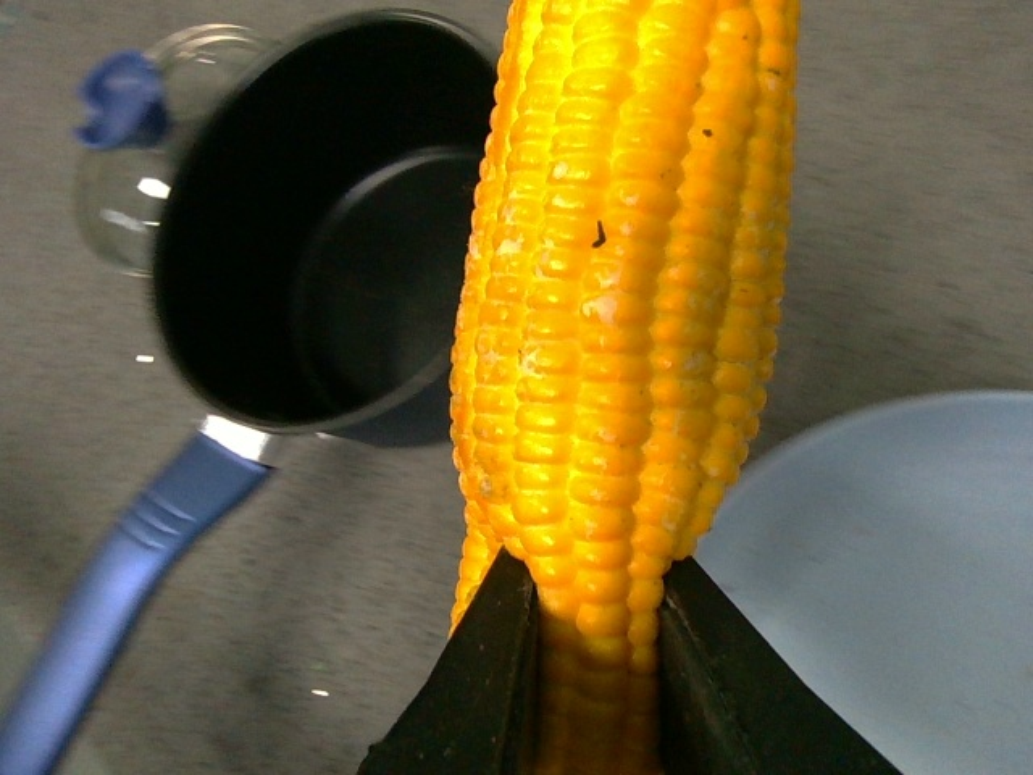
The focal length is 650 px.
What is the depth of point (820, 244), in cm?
25.4
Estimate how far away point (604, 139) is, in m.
0.08
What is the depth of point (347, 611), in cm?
29.1
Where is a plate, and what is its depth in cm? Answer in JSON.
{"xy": [869, 544], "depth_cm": 21.7}
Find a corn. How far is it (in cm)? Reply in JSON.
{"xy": [615, 351], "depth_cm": 7.9}
